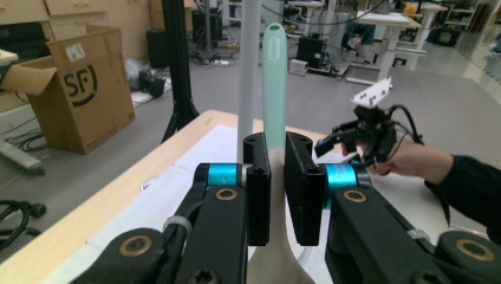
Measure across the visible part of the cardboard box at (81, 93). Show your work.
Real size ≈ 65.3 cm
Endpoints: (49, 42), (109, 136)
Size in the image = √((109 - 49)² + (136 - 42)²) = 112 px
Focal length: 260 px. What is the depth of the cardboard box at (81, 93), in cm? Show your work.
Depth = focal length × real size / size in the image = 260 × 65.3 / 112 = 151.6 cm
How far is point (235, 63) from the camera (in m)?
3.46
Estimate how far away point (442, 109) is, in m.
2.47
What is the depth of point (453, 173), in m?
0.44
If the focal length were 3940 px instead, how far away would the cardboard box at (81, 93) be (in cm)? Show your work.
Depth = focal length × real size / size in the image = 3940 × 65.3 / 112 = 2297.2 cm
